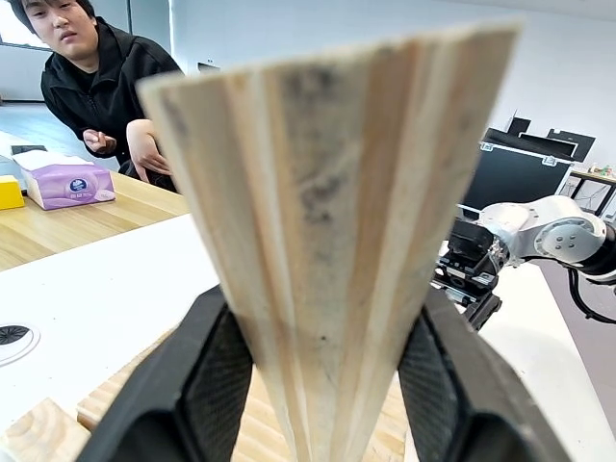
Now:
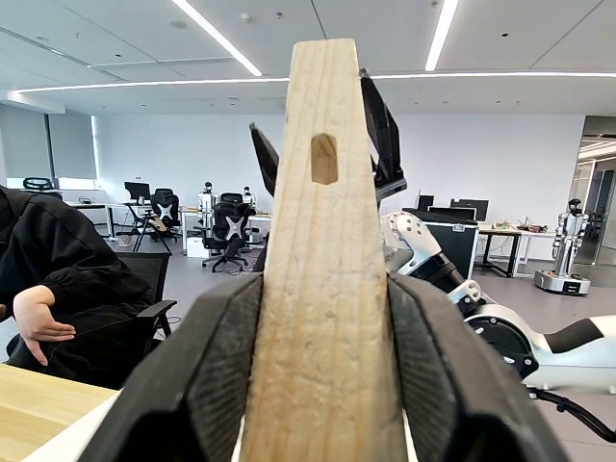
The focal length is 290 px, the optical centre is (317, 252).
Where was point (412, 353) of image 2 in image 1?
on the gripper
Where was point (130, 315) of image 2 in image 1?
hidden
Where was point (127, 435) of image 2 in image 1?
on the gripper
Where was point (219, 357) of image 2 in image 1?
on the gripper
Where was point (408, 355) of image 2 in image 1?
on the gripper
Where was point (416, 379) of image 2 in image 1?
on the gripper
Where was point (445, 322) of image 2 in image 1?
on the gripper
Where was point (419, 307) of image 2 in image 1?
on the gripper
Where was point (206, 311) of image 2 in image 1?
on the gripper
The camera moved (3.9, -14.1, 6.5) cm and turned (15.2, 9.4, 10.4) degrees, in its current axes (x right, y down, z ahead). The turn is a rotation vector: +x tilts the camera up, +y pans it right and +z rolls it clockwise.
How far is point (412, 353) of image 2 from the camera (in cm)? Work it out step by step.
Same point in image 1: it moves with the camera, so can't triangulate
Depth by eye ≈ 7.1 cm
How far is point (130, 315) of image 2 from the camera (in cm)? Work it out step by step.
Same point in image 1: hidden, so can't triangulate
Depth by eye ≈ 97.1 cm
